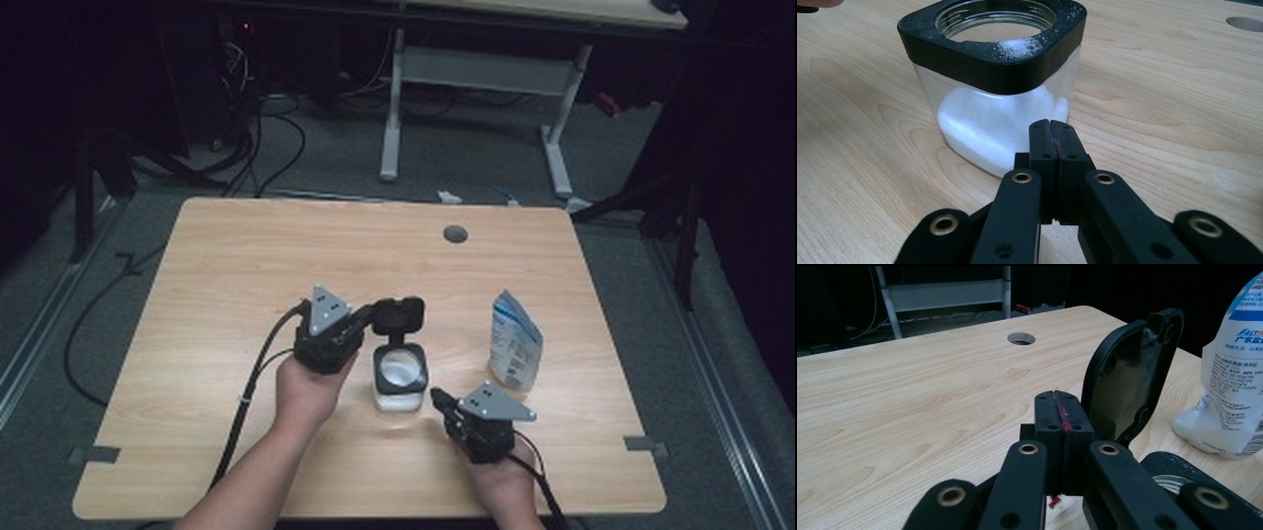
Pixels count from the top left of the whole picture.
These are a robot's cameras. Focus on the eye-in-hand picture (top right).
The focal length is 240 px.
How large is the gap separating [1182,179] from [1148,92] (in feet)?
0.291

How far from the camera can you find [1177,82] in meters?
0.214

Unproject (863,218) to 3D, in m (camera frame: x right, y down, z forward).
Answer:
(-0.089, 0.046, 0.127)

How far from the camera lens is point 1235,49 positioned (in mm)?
258

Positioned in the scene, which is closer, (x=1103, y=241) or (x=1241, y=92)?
(x=1103, y=241)

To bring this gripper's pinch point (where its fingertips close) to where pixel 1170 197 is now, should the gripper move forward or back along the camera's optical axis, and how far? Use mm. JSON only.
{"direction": "forward", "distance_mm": 24}

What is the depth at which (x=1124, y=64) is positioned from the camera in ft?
0.776

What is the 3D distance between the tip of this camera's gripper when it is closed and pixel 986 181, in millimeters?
52

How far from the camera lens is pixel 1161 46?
10.31 inches

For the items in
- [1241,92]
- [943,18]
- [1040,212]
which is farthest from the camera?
[1241,92]

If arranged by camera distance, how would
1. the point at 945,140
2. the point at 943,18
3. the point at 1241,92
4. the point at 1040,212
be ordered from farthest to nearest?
the point at 1241,92 > the point at 945,140 > the point at 943,18 > the point at 1040,212

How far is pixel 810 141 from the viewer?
16.5 cm

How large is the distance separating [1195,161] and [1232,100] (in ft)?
0.287

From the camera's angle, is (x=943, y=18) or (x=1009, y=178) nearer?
(x=1009, y=178)

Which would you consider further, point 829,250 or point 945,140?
point 945,140

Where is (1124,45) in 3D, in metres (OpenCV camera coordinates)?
(0.104, -0.095, 0.263)

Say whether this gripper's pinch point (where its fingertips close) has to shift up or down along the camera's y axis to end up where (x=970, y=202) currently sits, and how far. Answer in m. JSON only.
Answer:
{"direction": "down", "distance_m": 0.033}

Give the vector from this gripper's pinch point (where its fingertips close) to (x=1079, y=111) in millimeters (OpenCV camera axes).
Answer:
(31, -22, 75)

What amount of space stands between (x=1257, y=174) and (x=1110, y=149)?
0.089 metres

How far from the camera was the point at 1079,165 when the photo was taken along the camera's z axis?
3.02 inches

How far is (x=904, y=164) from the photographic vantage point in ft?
0.496

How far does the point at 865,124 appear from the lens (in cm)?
17.6

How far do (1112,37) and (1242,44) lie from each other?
0.473 feet

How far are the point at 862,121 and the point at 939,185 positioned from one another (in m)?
0.091

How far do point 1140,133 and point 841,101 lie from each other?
237 millimetres

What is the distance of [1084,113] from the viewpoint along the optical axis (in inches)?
7.29

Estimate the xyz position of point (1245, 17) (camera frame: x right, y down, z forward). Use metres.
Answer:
(0.290, -0.154, 0.319)
